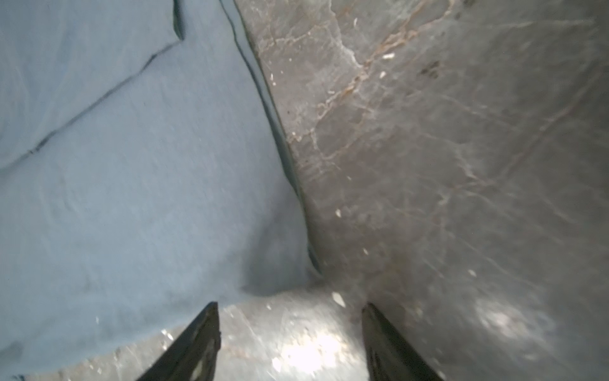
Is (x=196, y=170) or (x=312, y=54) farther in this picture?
(x=196, y=170)

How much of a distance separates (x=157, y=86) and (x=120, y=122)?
0.137 feet

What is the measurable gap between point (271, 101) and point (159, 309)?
147mm

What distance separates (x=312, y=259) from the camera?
105 millimetres

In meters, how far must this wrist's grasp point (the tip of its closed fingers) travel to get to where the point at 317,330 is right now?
0.023

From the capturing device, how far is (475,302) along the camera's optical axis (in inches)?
3.21

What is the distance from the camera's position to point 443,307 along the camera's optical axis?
0.085 metres

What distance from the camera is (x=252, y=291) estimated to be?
0.390ft

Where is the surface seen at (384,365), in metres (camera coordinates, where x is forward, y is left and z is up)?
(0.073, -0.032, -0.056)

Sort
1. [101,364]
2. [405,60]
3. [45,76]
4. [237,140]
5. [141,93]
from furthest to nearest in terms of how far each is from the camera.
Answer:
[45,76] → [101,364] → [141,93] → [237,140] → [405,60]

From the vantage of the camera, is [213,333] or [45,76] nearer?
[213,333]

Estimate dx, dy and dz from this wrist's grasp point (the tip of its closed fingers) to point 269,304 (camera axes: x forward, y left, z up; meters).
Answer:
(0.021, 0.011, -0.007)

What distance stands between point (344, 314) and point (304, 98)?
9.9 centimetres

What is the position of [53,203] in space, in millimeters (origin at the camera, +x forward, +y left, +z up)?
(191, 213, -11)

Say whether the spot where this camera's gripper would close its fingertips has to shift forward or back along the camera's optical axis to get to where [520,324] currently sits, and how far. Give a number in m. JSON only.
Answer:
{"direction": "back", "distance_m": 0.018}

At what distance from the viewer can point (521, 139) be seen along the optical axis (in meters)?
0.076

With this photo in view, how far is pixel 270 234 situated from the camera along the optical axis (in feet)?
0.373

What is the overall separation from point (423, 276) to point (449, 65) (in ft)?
0.260

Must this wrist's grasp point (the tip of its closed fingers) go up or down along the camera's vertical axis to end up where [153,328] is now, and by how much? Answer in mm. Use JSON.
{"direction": "down", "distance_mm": 39}

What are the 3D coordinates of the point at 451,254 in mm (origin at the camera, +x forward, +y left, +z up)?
(84, -63, -24)

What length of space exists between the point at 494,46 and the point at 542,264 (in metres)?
0.075

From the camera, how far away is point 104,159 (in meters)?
0.161

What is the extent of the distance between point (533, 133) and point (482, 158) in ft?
0.052

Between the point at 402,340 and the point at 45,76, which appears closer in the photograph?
the point at 402,340

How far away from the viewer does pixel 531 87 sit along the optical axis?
7.5 cm

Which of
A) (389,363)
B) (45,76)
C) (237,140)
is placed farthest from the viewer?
(45,76)

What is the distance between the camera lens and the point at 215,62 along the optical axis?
0.404 feet
